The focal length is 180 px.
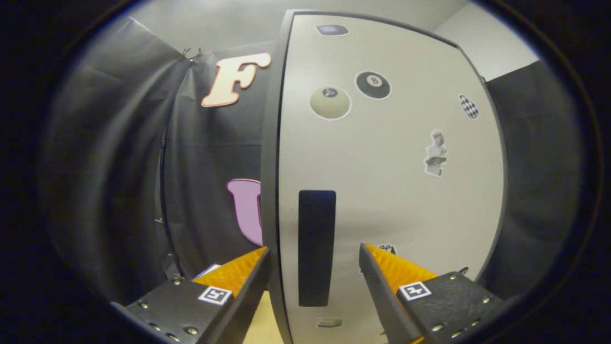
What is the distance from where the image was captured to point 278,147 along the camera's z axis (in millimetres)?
167

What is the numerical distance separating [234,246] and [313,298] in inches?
21.87

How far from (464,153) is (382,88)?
0.454 ft

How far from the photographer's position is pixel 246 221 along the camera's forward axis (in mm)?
588

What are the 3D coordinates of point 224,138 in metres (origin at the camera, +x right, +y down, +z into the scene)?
(-0.306, -0.144, 0.628)

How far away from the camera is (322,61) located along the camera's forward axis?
7.00 inches

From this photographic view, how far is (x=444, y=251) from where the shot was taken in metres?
0.151

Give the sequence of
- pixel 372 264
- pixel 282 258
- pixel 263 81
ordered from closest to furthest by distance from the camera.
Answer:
pixel 372 264 → pixel 282 258 → pixel 263 81

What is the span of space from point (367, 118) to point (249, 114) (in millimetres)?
550

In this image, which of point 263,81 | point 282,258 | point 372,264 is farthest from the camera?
point 263,81

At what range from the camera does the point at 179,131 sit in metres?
0.658

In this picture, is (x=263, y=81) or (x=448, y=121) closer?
(x=448, y=121)

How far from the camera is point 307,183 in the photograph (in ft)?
0.537

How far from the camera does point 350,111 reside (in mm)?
170

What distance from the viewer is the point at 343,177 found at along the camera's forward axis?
164 mm

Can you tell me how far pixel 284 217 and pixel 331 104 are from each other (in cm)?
13.4

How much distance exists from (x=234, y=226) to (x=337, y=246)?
55.4 centimetres

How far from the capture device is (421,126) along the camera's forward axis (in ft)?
0.547

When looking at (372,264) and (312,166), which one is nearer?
(372,264)

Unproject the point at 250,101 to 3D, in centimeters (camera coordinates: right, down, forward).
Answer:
(-21.1, -30.6, 62.1)

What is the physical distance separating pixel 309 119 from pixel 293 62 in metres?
0.092

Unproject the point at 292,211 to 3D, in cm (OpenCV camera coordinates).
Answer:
(-1.2, 4.1, 16.1)

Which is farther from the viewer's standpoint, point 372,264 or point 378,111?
point 378,111
